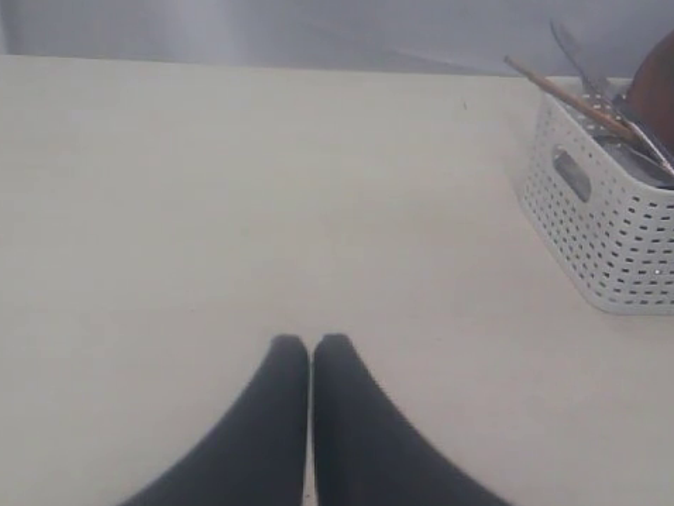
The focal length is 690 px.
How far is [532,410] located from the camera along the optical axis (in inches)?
13.89

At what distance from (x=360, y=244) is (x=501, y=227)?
4.07 inches

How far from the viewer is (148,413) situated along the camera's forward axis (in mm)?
330

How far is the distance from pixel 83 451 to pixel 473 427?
0.180 m

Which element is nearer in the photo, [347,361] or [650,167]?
[347,361]

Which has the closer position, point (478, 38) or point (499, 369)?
point (499, 369)

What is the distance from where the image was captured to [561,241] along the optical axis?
449 mm

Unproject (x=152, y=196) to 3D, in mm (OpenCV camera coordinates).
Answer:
(-125, -38, 467)

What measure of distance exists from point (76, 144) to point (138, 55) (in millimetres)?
213

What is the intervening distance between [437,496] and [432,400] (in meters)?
0.291

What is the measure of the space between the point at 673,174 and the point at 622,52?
1.147 feet

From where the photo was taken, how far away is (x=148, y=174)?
0.488 m

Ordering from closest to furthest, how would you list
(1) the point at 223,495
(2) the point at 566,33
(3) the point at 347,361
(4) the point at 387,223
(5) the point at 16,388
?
(1) the point at 223,495 < (3) the point at 347,361 < (5) the point at 16,388 < (4) the point at 387,223 < (2) the point at 566,33

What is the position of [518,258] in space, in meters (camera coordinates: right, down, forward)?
(0.117, 0.003, 0.453)

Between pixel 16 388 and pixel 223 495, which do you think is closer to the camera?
pixel 223 495

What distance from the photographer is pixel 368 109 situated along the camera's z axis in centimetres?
60.7

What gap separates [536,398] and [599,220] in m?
0.111

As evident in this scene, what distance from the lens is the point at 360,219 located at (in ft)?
1.540

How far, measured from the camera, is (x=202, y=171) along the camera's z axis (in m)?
0.497

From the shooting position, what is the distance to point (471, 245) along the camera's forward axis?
1.507ft

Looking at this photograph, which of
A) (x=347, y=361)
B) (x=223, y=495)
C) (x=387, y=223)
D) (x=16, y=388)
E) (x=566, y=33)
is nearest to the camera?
(x=223, y=495)

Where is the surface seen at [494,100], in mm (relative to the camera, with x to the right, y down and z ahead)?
(146, -142, 646)

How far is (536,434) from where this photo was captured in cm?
34.1
